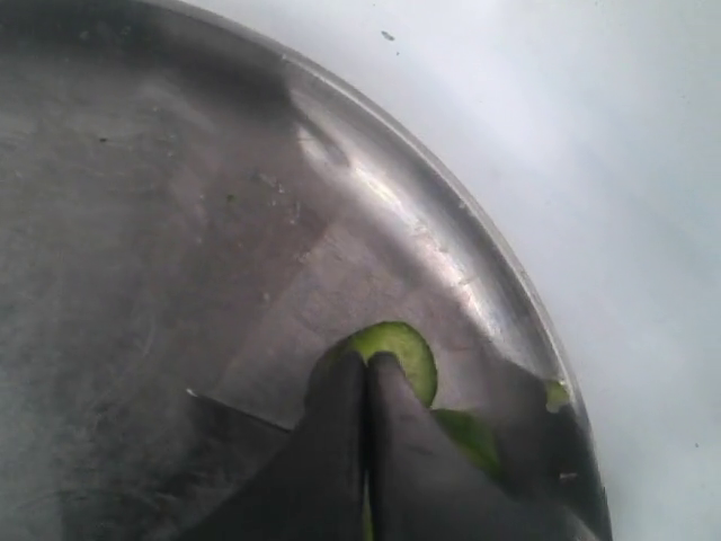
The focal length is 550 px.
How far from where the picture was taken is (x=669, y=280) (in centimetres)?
21.0

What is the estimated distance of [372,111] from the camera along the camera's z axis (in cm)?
16.8

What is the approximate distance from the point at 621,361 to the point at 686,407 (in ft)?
0.105

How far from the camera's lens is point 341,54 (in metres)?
0.173

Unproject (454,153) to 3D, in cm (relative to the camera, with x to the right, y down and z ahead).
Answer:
(3.1, -3.0, 18.2)

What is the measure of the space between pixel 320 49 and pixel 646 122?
0.469 ft

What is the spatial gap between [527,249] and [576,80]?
0.260 feet

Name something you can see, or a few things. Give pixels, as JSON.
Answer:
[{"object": "steel plate", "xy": [169, 225]}, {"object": "small green scrap", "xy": [555, 391]}, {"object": "green vegetable", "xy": [408, 348]}]

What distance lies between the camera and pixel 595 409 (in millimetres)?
178

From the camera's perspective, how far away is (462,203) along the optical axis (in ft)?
0.569

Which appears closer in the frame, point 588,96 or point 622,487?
point 622,487

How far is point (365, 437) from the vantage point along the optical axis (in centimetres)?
9.1

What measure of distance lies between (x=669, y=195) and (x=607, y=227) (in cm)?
4.1

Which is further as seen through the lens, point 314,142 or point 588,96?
point 588,96

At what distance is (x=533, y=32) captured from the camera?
215mm

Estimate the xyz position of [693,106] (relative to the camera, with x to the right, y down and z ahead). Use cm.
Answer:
(14.8, -6.1, 24.7)

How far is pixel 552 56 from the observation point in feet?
0.709
